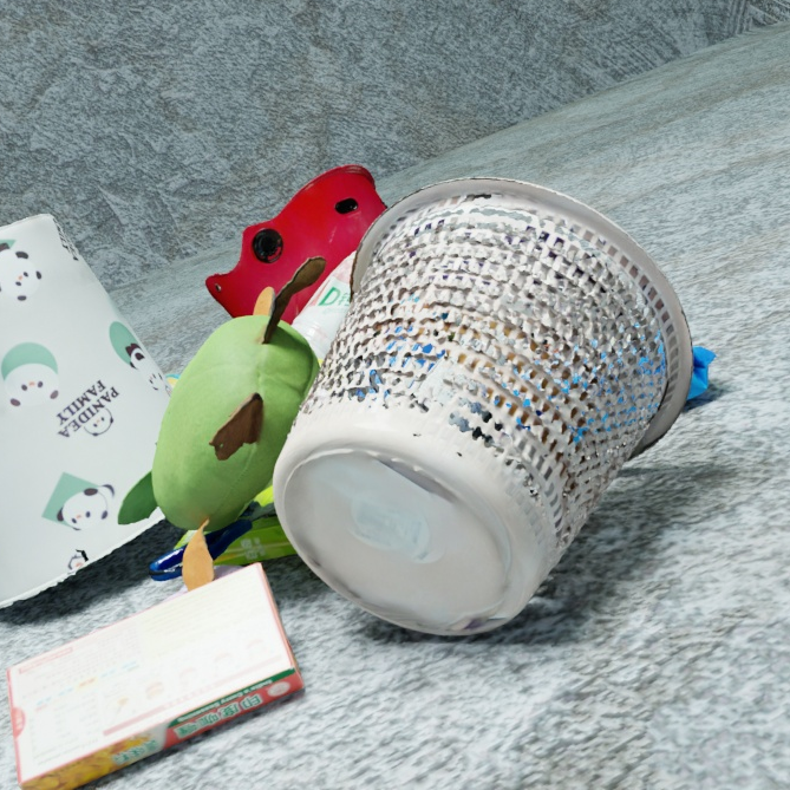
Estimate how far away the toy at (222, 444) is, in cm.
70.3
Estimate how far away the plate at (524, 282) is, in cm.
105.1
